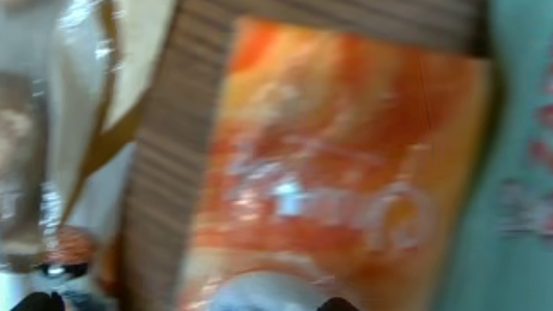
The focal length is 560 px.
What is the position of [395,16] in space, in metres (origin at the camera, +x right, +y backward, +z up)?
(0.028, -0.136, 0.033)

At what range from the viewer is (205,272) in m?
0.124

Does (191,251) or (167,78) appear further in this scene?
(167,78)

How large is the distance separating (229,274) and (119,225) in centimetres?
5.1

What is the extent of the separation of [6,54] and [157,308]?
84 millimetres

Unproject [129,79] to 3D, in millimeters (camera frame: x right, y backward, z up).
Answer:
(-41, -150, 21)

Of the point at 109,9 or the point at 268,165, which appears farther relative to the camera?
the point at 109,9

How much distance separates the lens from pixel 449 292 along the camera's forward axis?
0.117 meters

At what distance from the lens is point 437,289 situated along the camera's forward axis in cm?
11.6

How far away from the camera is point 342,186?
0.115 m

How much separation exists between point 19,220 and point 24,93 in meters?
0.034

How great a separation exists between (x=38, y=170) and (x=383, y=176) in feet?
0.286

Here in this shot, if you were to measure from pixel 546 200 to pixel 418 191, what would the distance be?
0.022 m

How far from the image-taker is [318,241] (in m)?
0.117

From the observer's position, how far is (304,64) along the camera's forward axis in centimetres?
11.7

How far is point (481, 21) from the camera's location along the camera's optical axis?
13.1 cm

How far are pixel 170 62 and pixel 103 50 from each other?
0.019m

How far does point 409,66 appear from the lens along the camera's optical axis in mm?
112

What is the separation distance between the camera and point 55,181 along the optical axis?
14.1 centimetres

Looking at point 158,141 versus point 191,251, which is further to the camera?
point 158,141

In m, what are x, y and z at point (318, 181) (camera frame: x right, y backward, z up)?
(0.008, -0.116, -0.005)
